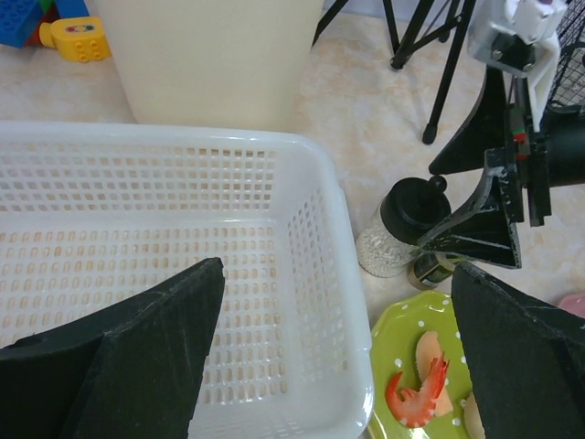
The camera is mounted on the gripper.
If a perception system reported the black-lidded jar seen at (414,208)'s side relative to the gripper in the camera view without error, which side would it report, left or right? Answer: right
Would you agree or disagree that, from the camera's view, the black-lidded jar is not on the gripper's left? Answer: agree
